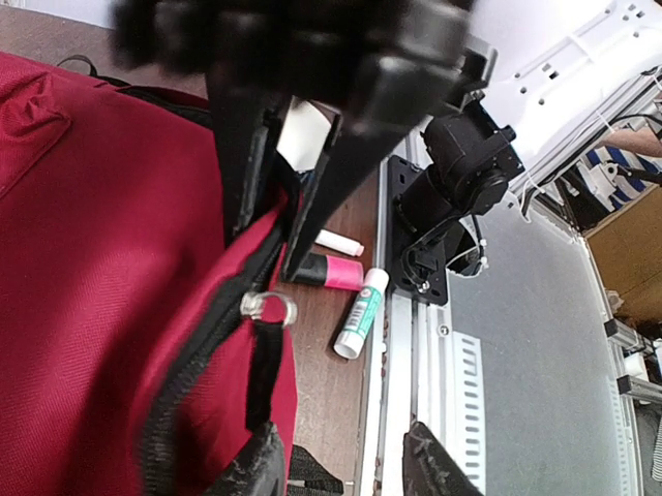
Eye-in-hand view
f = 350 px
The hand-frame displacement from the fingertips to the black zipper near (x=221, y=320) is 3.6 cm left, 3.0 cm up and 1.8 cm forward.
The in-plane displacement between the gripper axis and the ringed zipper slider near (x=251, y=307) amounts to 2.8 cm left and 3.1 cm up.
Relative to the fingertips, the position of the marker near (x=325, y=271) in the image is higher.
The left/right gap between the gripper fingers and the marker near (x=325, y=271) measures 1.5 cm left.
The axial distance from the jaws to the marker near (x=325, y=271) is 18.5 cm.
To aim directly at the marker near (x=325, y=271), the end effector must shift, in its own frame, down.
